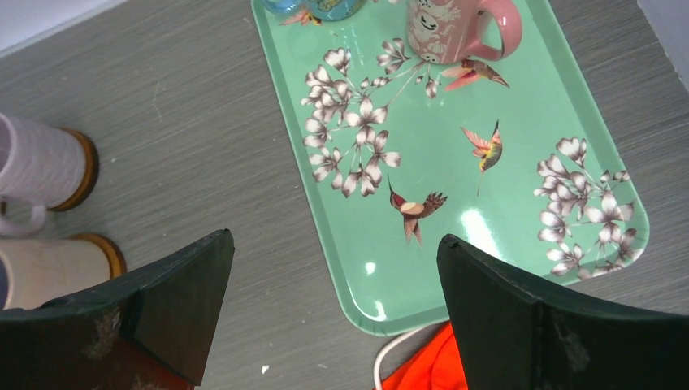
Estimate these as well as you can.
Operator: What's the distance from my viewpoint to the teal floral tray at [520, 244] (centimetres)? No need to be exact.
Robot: 36 cm
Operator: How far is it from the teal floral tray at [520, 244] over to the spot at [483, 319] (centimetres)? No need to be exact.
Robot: 29 cm
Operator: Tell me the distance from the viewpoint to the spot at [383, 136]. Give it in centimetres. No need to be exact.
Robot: 39 cm
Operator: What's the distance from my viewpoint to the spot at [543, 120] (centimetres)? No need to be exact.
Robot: 37 cm
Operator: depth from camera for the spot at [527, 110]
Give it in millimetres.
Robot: 372 mm
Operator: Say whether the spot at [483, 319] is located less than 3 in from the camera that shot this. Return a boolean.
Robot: False
